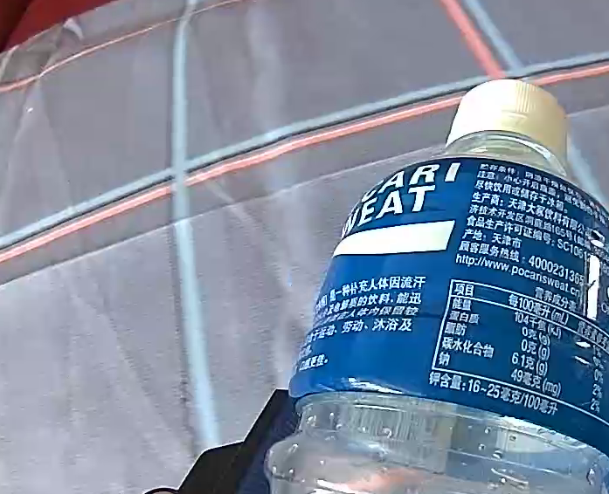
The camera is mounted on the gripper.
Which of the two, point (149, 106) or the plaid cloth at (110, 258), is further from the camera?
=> point (149, 106)
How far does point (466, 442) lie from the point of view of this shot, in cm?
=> 7.2 cm
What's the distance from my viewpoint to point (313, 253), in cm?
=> 21.4 cm
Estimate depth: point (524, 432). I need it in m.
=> 0.070 m
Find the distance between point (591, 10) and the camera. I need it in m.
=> 0.259 m
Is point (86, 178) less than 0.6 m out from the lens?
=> yep
